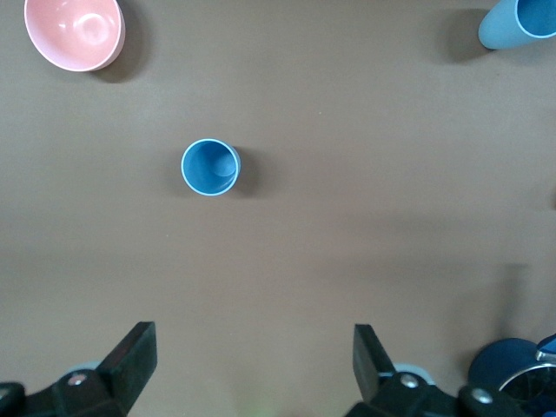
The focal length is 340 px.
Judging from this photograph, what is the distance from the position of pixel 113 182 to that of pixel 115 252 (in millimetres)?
128

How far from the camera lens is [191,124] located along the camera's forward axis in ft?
1.817

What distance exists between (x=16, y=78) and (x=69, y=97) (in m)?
0.087

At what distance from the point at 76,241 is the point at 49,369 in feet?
0.916

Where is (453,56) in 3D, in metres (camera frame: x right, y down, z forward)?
(0.273, -0.242, 0.527)

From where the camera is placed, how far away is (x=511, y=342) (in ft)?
2.020

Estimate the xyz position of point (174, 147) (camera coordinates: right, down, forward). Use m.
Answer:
(-0.177, -0.105, 0.562)

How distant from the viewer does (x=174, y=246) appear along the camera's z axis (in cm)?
59.9

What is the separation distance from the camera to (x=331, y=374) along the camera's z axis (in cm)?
65.3

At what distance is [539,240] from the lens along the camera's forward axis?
23.22 inches

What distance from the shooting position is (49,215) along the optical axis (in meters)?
0.589

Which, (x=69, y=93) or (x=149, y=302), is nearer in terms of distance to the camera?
(x=69, y=93)

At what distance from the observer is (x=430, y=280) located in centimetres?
60.8

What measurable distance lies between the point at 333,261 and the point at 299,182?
15.4 cm

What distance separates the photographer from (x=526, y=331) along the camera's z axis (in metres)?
0.628

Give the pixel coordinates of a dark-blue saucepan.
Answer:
(508, 369)

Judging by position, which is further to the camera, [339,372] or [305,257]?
[339,372]

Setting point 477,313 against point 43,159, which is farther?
point 477,313
